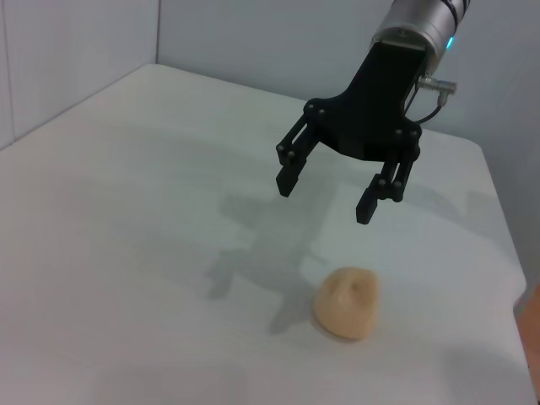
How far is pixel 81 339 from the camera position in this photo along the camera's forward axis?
0.383 meters

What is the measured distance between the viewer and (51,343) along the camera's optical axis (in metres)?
0.375

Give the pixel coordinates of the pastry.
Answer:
(348,302)

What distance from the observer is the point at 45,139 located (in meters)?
0.629

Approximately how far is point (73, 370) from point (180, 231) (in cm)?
18.6

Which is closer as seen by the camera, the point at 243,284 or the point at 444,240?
the point at 243,284

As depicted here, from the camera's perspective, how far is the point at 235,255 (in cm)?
49.8

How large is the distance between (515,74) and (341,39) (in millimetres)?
276

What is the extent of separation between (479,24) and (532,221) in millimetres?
353

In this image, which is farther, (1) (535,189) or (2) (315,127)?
(1) (535,189)

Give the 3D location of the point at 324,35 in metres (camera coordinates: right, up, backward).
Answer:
(0.099, 0.280, -0.851)

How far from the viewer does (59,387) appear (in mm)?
346

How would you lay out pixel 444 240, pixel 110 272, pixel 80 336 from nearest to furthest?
pixel 80 336 < pixel 110 272 < pixel 444 240

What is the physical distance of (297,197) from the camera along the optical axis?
0.616m

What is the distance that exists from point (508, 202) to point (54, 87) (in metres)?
0.748

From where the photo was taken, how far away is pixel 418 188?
0.689m

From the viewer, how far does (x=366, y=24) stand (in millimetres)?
829

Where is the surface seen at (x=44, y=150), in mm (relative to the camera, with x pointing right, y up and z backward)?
(-257, 64, -606)
